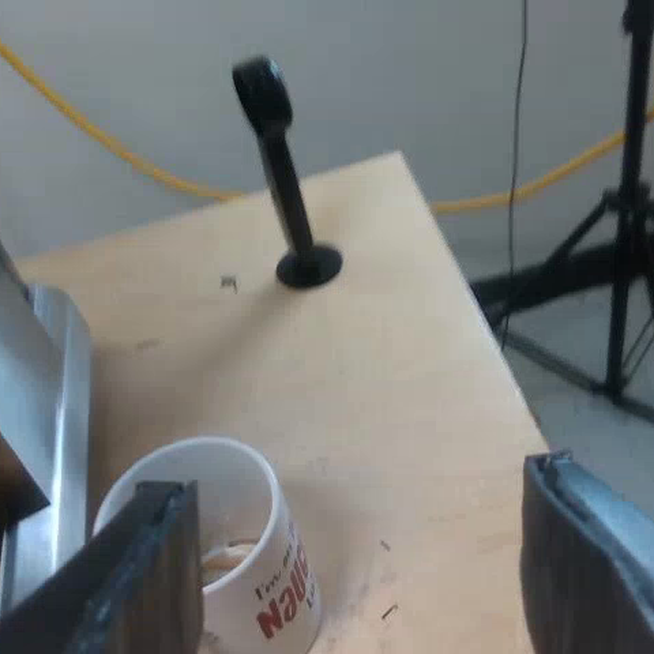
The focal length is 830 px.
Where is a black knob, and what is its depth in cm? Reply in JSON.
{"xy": [284, 177], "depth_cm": 54.1}
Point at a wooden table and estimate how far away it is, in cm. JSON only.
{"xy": [369, 368], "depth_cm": 52.4}
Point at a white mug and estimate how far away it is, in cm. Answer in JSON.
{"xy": [250, 563], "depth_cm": 33.3}
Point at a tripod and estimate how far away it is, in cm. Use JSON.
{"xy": [635, 259], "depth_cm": 120.5}
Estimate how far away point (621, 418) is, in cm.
137.6
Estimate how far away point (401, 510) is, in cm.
44.7
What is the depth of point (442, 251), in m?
0.59
